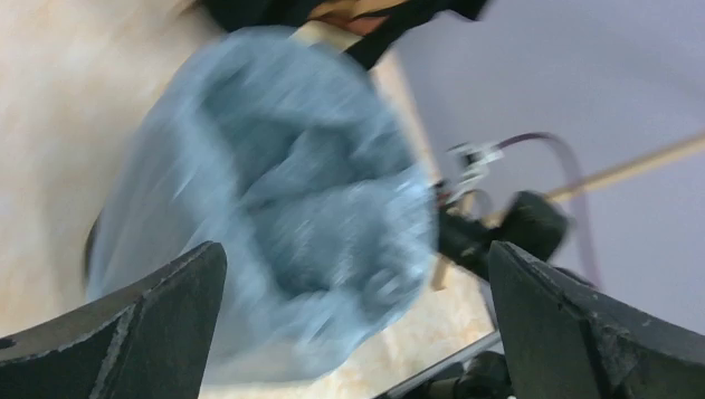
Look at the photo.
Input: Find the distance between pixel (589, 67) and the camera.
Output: 0.829 meters
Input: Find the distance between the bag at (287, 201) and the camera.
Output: 0.412 meters
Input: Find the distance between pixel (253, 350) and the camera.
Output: 0.282 meters
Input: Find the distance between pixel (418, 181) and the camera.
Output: 0.401 meters
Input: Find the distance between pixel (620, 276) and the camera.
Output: 0.823 meters
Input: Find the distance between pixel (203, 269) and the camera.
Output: 0.124 meters
